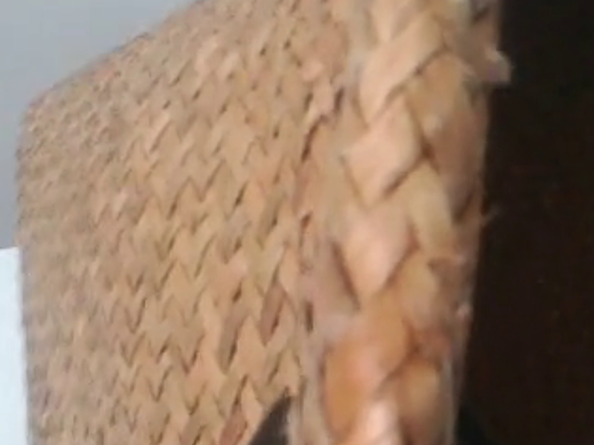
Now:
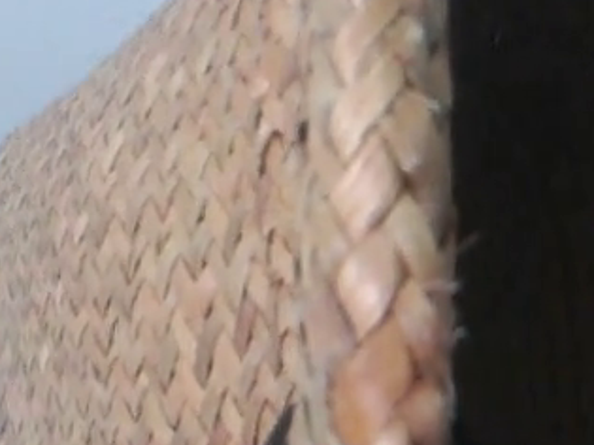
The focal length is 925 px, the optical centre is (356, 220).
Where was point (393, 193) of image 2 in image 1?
moved
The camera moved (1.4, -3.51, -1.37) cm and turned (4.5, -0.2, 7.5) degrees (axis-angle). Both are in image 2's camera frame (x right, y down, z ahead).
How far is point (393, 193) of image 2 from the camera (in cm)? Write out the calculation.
Same point in image 1: it moved, so can't triangulate
Depth ≈ 8.0 cm
